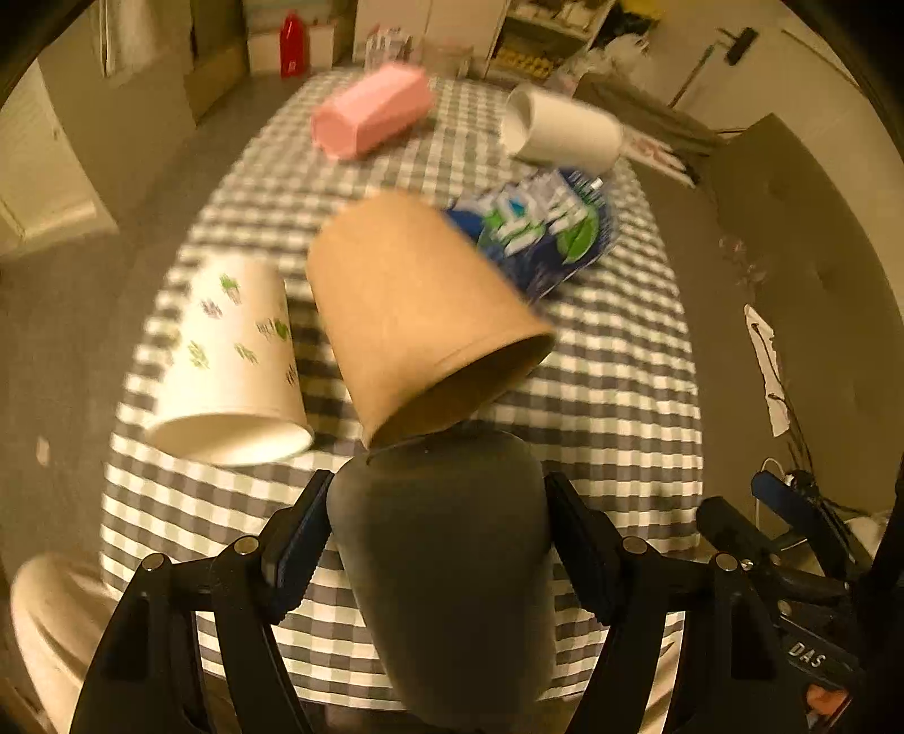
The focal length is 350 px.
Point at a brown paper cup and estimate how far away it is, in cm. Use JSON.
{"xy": [418, 317], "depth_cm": 10.6}
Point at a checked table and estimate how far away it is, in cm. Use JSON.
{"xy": [622, 362], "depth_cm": 20.4}
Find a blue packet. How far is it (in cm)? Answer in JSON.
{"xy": [543, 226], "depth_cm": 14.5}
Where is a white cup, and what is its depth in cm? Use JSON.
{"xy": [560, 133], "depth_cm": 21.6}
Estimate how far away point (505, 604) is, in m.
0.081
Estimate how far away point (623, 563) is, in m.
0.068
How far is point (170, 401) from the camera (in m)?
0.092
